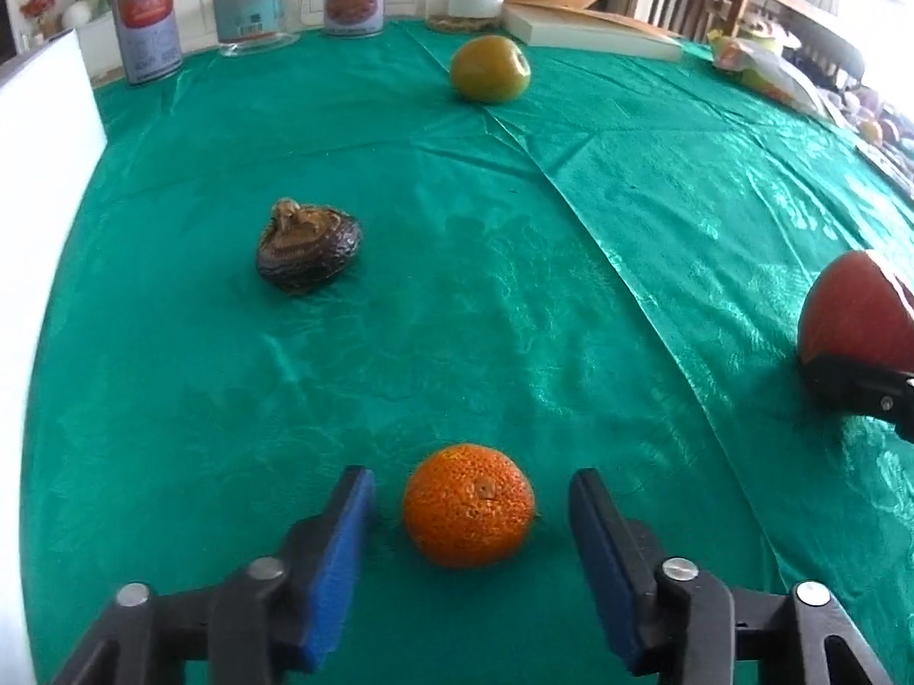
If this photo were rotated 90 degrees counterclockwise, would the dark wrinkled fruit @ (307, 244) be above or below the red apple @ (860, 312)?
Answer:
below
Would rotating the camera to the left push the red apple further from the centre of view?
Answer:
yes
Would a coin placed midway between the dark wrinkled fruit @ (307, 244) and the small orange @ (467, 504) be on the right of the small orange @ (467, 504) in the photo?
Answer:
no
